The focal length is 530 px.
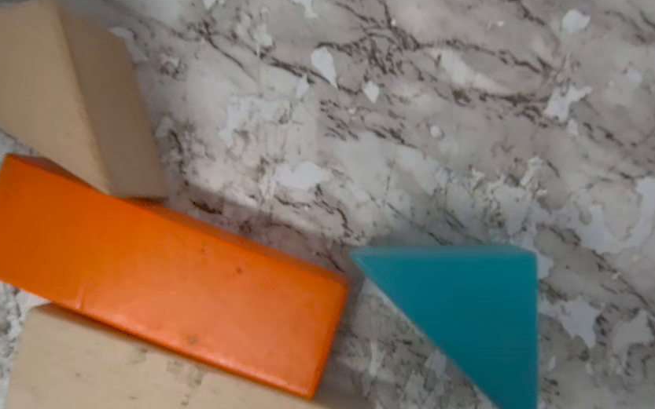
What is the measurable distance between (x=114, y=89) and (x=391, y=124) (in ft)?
0.219

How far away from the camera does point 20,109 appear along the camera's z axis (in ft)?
0.417

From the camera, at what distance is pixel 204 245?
0.133 m

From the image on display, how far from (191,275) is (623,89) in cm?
11.7

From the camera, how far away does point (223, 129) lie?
5.78 inches

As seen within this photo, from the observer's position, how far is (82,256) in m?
0.138

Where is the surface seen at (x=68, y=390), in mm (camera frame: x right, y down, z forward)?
(-63, 44, 139)

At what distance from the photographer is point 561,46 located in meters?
0.132

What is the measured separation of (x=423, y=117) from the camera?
138mm

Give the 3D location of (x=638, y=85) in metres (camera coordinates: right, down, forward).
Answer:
(0.080, -0.029, 0.129)

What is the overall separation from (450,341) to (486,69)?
6.7 centimetres

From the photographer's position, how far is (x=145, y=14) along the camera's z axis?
15.0 centimetres

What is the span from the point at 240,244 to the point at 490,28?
0.266 ft

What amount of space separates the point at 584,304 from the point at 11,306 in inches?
6.11

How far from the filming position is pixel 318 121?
0.468ft

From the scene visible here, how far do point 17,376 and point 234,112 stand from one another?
8.2 cm

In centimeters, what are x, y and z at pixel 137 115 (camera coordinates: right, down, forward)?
(-4.6, -2.0, 14.3)

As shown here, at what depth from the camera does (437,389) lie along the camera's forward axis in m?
0.136
